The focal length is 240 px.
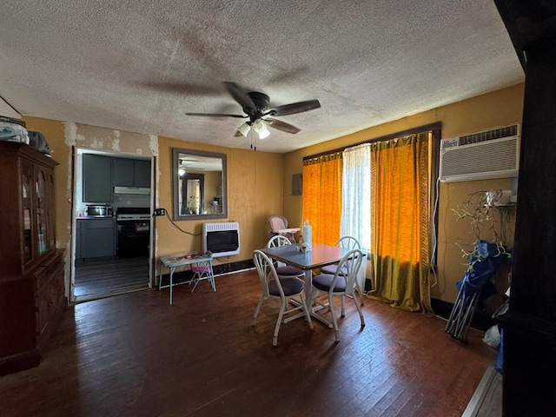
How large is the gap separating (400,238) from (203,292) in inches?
109

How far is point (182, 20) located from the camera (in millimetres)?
1325

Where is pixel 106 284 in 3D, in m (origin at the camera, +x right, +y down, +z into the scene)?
(-2.66, 1.18, 3.65)

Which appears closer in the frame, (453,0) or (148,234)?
(453,0)

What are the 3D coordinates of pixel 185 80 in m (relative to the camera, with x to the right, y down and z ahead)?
(-0.77, -1.07, 1.96)

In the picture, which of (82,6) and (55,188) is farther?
(55,188)

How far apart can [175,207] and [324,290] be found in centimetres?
265

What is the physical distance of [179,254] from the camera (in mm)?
3730

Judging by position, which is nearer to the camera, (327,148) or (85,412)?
(85,412)

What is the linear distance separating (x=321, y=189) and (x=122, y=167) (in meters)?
4.32

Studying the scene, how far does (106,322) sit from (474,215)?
4017 millimetres

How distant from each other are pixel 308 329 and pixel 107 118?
3.37m

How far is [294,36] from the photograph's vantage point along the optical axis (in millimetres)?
1469

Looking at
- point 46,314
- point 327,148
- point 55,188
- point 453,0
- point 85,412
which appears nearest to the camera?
point 453,0

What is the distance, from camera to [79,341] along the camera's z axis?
7.20ft

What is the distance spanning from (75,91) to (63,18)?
42.6 inches

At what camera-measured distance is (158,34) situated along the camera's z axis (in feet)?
4.70

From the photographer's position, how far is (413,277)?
109 inches

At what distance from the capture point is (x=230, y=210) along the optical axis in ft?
14.2

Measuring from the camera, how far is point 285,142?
399 cm

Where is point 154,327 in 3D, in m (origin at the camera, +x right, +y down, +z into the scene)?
(-1.29, 1.24, 2.44)

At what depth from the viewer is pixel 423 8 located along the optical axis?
1.26m

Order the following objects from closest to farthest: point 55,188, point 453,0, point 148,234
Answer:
point 453,0 < point 55,188 < point 148,234
